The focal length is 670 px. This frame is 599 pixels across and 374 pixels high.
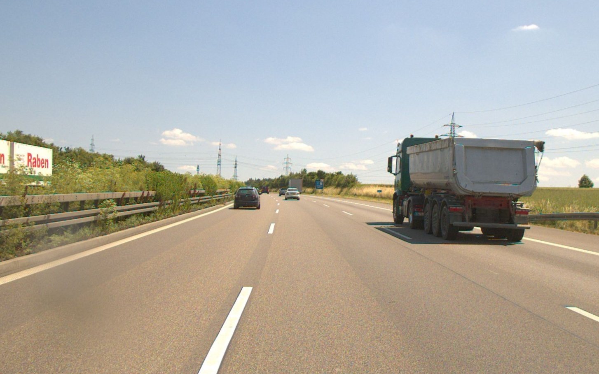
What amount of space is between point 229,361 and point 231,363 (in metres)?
0.12

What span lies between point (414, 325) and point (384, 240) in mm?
11962

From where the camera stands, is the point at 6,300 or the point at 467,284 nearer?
the point at 6,300

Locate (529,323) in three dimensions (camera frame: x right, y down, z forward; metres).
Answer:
(2.65, 1.50, 7.60)

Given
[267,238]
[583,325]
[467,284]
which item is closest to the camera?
[583,325]

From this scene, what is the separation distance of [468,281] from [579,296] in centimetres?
187

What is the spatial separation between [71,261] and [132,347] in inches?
301

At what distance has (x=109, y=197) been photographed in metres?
20.9

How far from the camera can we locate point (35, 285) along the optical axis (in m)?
10.1

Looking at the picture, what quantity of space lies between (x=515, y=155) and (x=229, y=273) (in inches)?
419

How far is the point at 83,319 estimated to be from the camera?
760cm

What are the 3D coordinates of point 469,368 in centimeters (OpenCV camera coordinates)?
(147, 149, 573)

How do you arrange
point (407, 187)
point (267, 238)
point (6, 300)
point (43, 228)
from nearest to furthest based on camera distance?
1. point (6, 300)
2. point (43, 228)
3. point (267, 238)
4. point (407, 187)

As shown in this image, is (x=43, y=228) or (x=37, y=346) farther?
(x=43, y=228)

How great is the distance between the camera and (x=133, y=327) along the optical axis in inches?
286

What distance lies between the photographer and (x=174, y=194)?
31.4 meters

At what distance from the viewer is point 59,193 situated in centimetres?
1692

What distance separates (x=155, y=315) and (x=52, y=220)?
8592 millimetres

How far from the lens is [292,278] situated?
1112cm

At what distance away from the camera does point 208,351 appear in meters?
6.20

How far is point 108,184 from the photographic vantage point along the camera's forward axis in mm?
23137

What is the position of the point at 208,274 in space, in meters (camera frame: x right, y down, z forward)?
(-1.57, 1.44, 11.53)

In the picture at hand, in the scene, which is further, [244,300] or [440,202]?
[440,202]
